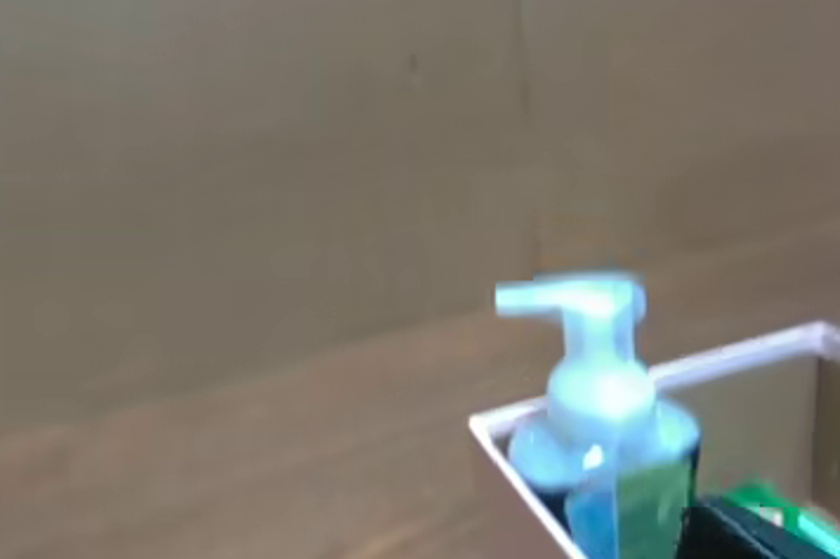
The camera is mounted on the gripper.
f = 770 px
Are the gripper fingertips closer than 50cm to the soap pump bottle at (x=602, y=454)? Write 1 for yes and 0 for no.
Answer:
1
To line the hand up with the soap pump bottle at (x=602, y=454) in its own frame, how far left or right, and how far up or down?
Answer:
11.7cm to the right; 13.3cm down
